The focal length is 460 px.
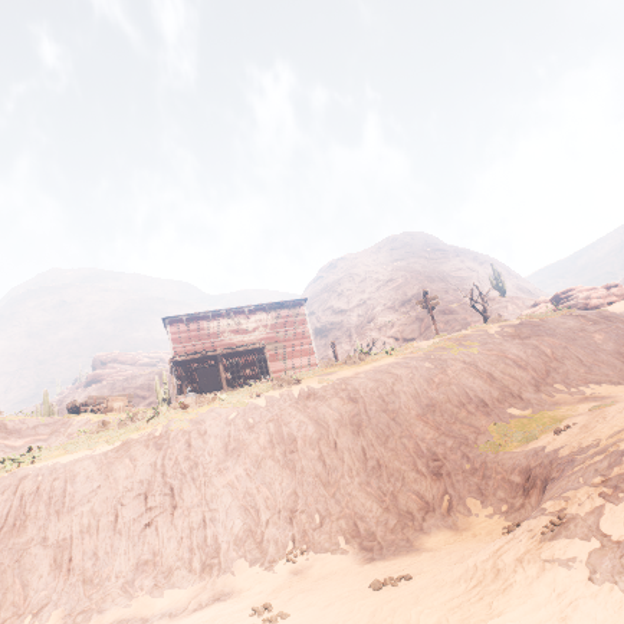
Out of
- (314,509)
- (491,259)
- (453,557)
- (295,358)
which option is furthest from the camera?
(491,259)

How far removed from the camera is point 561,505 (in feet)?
23.1

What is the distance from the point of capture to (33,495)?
1429 cm

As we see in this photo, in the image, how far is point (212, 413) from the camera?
661 inches

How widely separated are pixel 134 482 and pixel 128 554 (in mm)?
2081

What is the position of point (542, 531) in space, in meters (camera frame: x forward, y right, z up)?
(6.62, 3.57, -3.40)

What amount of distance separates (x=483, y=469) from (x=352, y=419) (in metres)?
4.60

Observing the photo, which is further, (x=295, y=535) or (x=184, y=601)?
(x=295, y=535)

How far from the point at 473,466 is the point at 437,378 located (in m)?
4.70

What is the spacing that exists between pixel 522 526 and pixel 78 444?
16.6 m

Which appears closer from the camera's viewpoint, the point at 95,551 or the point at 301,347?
the point at 95,551

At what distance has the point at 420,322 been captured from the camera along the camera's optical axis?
158 feet

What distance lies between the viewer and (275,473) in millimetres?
13836

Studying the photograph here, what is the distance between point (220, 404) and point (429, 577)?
37.4ft

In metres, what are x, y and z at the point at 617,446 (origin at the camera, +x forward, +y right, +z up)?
(7.57, 5.38, -2.39)

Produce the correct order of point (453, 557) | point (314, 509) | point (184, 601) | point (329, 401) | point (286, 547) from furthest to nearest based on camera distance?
point (329, 401), point (314, 509), point (286, 547), point (184, 601), point (453, 557)

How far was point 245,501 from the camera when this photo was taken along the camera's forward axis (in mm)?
13259

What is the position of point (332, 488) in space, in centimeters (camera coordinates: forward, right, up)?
(1316, 64, -524)

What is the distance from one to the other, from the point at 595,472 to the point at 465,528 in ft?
14.5

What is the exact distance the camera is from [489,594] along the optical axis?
19.2 ft

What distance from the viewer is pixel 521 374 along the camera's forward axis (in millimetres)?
16652

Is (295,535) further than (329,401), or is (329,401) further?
(329,401)

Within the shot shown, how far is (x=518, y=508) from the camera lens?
10.4m
